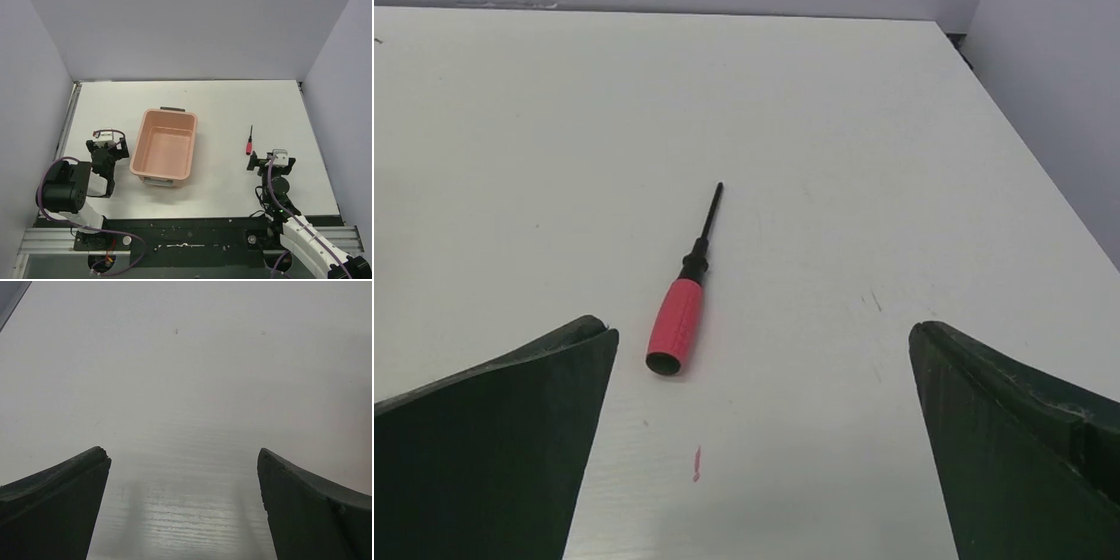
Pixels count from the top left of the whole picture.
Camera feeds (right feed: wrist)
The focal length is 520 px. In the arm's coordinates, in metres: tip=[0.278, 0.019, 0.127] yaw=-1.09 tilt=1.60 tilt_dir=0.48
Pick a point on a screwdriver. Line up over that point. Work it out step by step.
Screwdriver: at (678, 311)
Going straight down, the gripper lands at: (743, 483)
Gap right in the picture ≈ -0.038 m
Gap up in the picture ≈ 0.084 m
Picture right, in the arm's axes = (cos(yaw), sin(yaw)) = (cos(-1.09), sin(-1.09)) = (0.462, -0.887)
Picture up, in the arm's axes = (-sin(yaw), cos(yaw)) = (0.887, 0.462)
Move = gap right · picture right + gap up · picture up = -0.038 · (0.462, -0.887) + 0.084 · (0.887, 0.462) = (0.057, 0.073) m
New position = tip + move = (0.278, 0.019) + (0.057, 0.073) = (0.335, 0.092) m
Distance to move = √(0.057² + 0.073²) = 0.093 m
Already lined up (within 0.02 m)? 0.093 ≥ 0.02, so no
